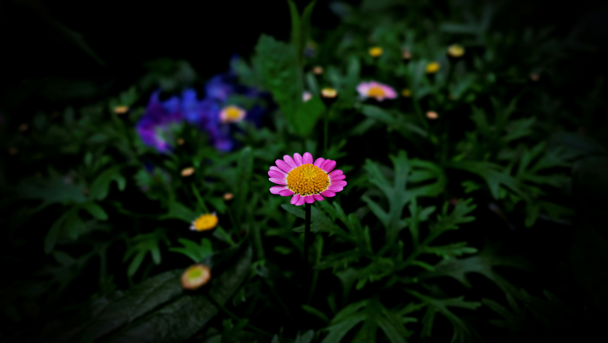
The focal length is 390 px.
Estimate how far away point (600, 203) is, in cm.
25.8
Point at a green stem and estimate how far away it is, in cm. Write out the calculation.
Pixel: (306, 235)
Opposite edges: (306, 272), (307, 202)
Size in the image = √((307 − 306)² + (272 − 202)²) = 70 px
Actual size ≈ 3.2 cm
Distance = focal length × actual size / size in the image = 390 × 3.2 / 70 = 17.8 cm
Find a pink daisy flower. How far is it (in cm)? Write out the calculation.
Pixel: (306, 178)
Opposite edges: (268, 175), (345, 181)
Size in the image = √((345 − 268)² + (181 − 175)²) = 77 px
Actual size ≈ 3.5 cm
Distance = focal length × actual size / size in the image = 390 × 3.5 / 77 = 17.7 cm
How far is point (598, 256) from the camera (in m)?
0.226
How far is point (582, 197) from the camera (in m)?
0.267
